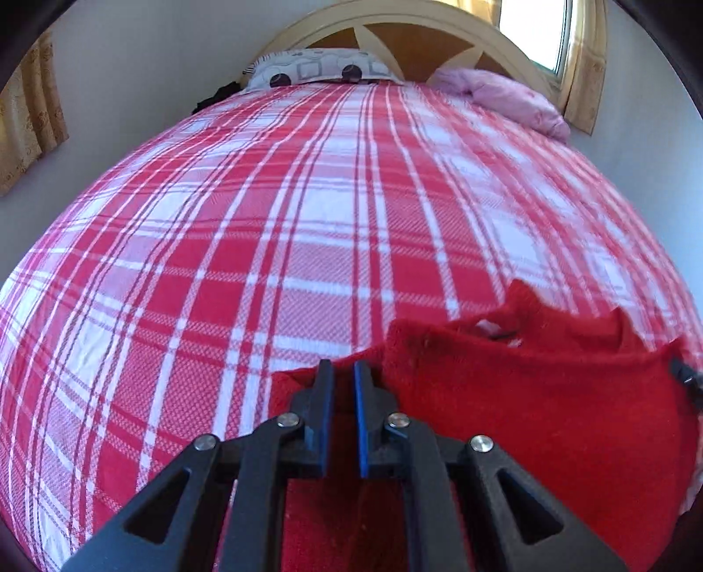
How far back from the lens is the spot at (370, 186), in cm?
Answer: 23.0cm
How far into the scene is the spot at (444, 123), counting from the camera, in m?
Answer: 0.455m
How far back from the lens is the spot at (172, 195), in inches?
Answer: 9.2in
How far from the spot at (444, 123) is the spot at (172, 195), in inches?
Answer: 20.8in
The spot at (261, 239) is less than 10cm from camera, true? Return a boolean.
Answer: false
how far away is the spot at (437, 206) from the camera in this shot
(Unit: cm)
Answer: 21.8cm
